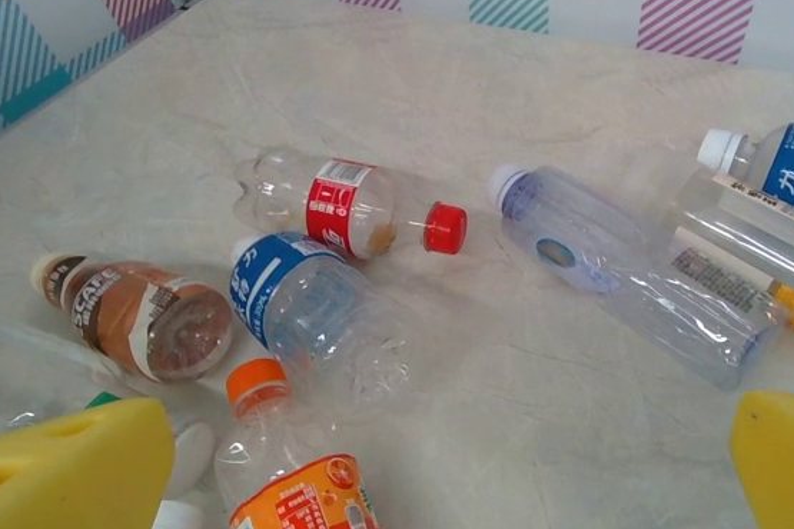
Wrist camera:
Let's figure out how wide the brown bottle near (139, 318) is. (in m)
Around 0.06 m

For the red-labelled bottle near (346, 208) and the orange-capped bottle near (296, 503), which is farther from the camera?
The red-labelled bottle

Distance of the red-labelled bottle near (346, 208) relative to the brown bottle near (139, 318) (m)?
Around 0.13 m

